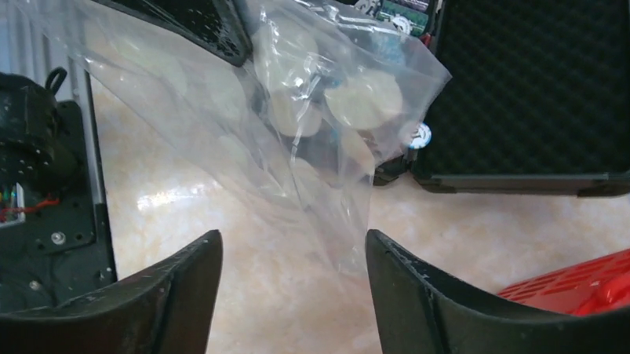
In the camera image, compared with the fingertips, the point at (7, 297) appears lower.
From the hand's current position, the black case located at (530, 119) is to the right.
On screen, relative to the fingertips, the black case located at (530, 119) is higher.
